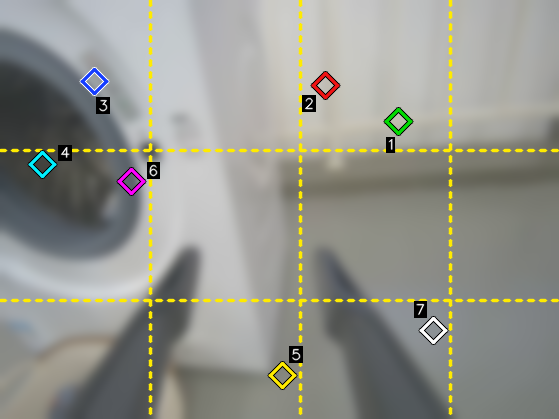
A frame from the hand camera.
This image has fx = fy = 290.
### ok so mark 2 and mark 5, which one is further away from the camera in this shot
That's mark 2.

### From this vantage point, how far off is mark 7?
It's about 59.6 centimeters away.

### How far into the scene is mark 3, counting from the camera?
29.6 centimeters from the camera.

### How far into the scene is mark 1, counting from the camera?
105.0 centimeters or so.

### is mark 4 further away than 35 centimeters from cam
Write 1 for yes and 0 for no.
1

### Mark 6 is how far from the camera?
Close to 36.0 centimeters.

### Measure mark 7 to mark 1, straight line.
Straight line: 71.8 centimeters.

